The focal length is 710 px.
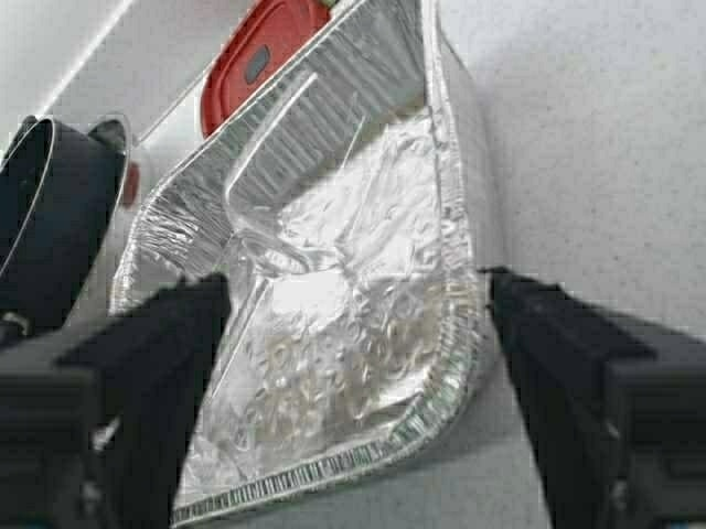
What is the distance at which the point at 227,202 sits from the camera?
493 millimetres

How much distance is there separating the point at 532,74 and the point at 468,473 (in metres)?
0.192

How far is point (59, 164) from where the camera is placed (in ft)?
1.839

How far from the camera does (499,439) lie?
0.838 feet

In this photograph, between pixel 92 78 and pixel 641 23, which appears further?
pixel 92 78

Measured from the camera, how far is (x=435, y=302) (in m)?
0.307

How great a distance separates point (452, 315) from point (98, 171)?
1.456 ft

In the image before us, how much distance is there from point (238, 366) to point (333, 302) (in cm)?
8.4

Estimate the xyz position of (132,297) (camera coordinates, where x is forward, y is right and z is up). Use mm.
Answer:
(466, -166, -32)

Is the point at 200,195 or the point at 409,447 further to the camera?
the point at 200,195

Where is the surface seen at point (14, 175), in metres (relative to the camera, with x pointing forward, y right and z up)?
(0.693, -0.364, 0.072)

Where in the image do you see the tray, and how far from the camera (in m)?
(364,332), 0.335 m

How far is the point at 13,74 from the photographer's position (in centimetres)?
73.0

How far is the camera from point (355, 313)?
1.133 ft

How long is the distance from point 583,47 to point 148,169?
432mm

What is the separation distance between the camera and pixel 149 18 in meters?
0.656

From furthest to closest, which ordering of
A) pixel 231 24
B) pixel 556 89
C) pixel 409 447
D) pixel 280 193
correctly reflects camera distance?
pixel 231 24 > pixel 280 193 > pixel 556 89 > pixel 409 447

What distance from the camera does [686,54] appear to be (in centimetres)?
27.7
